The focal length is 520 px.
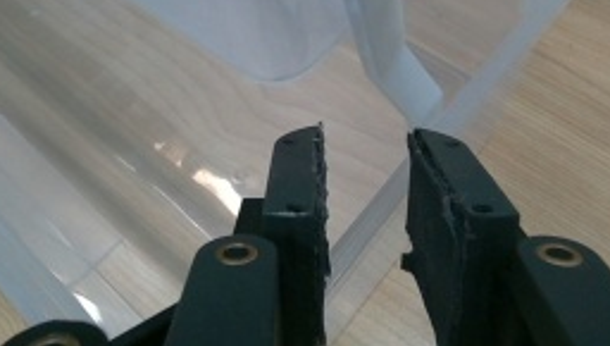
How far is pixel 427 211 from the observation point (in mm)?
91

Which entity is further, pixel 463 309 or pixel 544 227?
pixel 544 227

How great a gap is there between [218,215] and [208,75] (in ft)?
0.252

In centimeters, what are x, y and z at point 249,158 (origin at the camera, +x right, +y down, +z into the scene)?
(-2.5, -0.7, 23.4)

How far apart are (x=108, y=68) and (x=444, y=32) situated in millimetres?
174

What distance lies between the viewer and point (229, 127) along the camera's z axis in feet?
0.795

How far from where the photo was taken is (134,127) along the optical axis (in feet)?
0.809

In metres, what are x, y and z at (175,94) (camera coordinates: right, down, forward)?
(-0.063, -0.039, 0.254)

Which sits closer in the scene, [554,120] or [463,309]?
[463,309]

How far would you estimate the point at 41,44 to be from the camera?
0.277 meters

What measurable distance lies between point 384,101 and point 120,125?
126 mm

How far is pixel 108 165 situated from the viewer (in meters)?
0.238

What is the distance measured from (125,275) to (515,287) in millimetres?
175

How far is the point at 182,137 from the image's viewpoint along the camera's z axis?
24.2 cm

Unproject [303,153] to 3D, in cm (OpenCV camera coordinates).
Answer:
(0.0, -0.4, 9.7)

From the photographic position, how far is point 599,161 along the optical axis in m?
0.221

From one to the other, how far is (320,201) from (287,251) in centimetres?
1.0

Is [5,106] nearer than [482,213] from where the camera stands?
No

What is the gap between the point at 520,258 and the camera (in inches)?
2.79

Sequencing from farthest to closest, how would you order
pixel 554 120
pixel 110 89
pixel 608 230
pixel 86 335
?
pixel 110 89
pixel 554 120
pixel 608 230
pixel 86 335

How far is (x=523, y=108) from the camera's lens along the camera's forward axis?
23.7 cm

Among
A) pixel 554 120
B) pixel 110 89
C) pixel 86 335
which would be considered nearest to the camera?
pixel 86 335

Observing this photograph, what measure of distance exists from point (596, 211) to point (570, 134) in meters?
0.037
